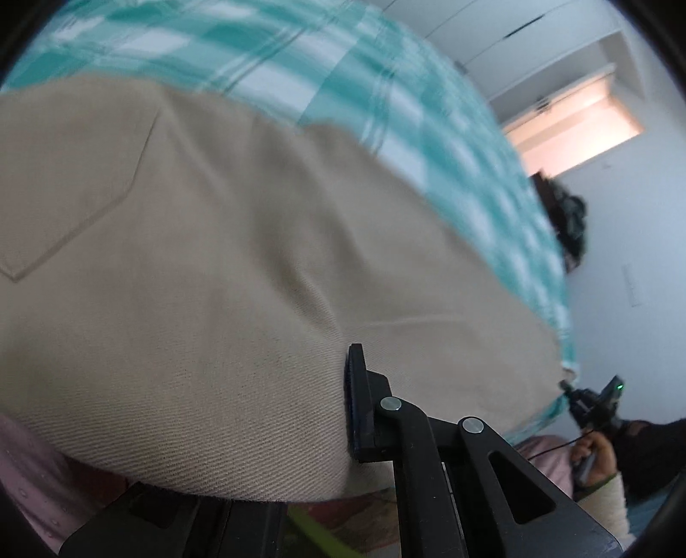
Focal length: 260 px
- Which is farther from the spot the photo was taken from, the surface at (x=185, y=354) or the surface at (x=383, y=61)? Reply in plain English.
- The surface at (x=383, y=61) is more distant.
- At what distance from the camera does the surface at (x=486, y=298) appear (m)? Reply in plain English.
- That's 0.290 meters.
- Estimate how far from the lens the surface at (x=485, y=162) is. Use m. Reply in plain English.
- The depth is 0.526 meters.
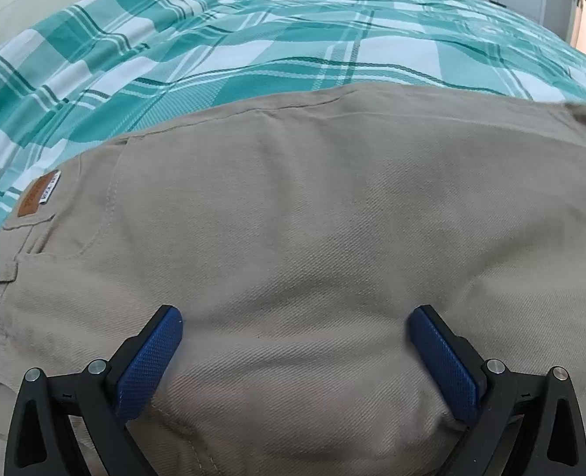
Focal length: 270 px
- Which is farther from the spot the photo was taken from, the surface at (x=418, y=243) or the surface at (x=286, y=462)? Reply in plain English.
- The surface at (x=418, y=243) is more distant.
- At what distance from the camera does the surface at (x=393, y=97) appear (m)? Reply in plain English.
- That's 0.155 meters.
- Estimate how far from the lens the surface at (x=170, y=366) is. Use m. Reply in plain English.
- The depth is 0.089 meters.
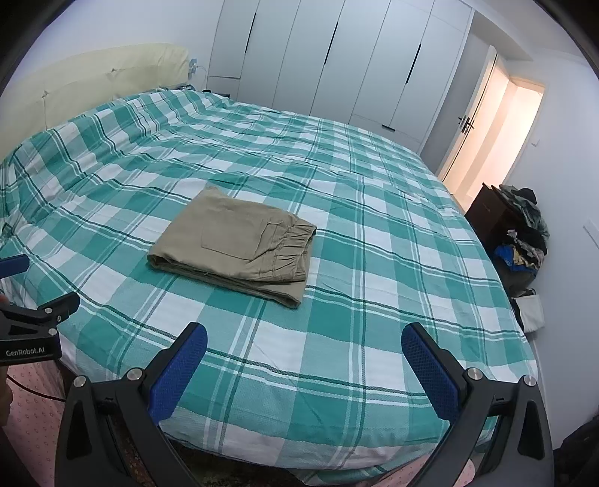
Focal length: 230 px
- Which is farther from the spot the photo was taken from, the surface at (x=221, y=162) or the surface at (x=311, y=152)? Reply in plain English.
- The surface at (x=311, y=152) is more distant.
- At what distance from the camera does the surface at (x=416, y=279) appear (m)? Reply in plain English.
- That's 0.508 meters.
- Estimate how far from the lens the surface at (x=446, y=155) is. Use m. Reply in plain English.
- The depth is 1.959 meters.
